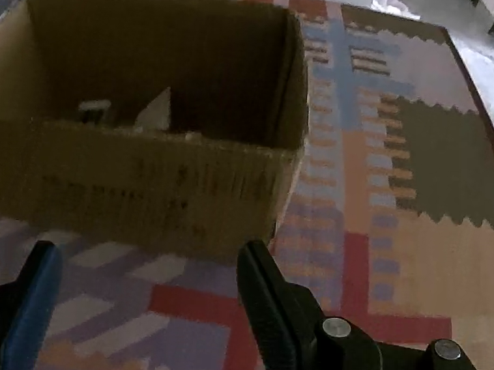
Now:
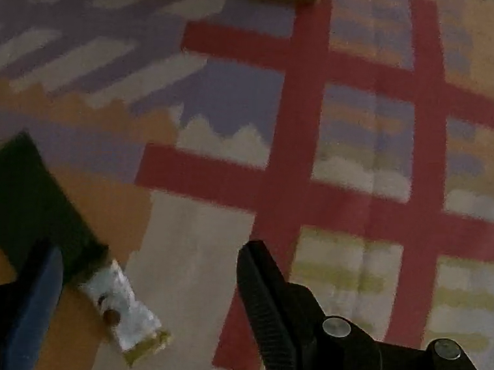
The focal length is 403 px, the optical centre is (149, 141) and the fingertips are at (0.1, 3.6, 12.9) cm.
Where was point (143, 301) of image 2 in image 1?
out of view
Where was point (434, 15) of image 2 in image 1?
[365, 250]
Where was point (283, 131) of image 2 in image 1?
out of view
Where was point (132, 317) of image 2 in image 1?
out of view
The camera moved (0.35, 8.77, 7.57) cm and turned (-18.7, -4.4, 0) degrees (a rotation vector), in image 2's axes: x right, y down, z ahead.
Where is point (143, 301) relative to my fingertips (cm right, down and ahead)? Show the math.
Same point in image 1: out of view, so can't triangulate
Estimated depth ≈ 19.4 cm
Right of the camera ≈ -0.3 cm
Down from the camera ≈ 8.2 cm
Offset = (right, down, depth) − fingertips = (-0.3, 8.2, 19.4) − (0.1, 3.6, 12.9) = (-0.4, 4.6, 6.5) cm
Is that point where the fingertips would close? no
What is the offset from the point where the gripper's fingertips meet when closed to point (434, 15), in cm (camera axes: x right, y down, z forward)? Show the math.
Same point in image 1: (365, 250)
Lens distortion: too large to triangulate
Estimated depth ≈ 23.2 cm
Right of the camera ≈ 21.0 cm
Down from the camera ≈ -9.3 cm
Offset = (right, down, depth) − fingertips = (21.0, -9.3, 23.2) − (0.1, 3.6, 12.9) = (20.9, -12.9, 10.3) cm
Is that point where the fingertips would close? no
